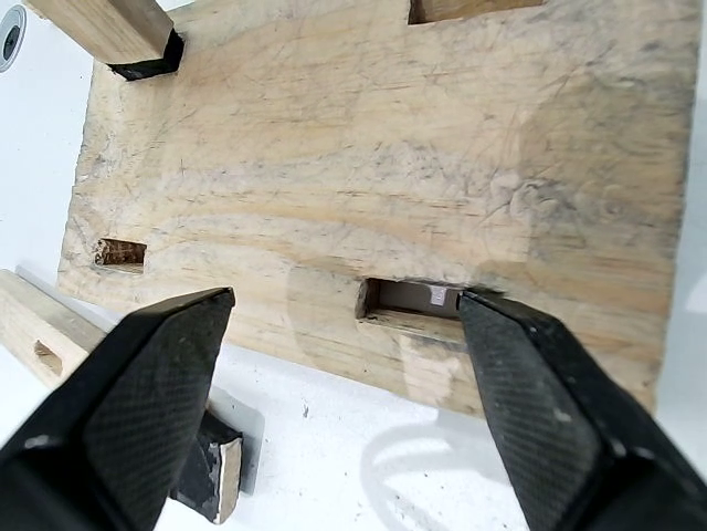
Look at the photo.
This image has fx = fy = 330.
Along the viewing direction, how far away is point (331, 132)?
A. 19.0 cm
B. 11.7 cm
B. 11.7 cm
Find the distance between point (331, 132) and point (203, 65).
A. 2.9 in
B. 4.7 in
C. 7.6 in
A. 2.9 in
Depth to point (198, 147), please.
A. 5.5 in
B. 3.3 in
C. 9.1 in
A. 5.5 in
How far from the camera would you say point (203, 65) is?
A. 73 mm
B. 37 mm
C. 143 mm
C. 143 mm
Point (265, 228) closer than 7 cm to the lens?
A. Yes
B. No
B. No
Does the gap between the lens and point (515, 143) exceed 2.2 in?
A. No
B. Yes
B. Yes
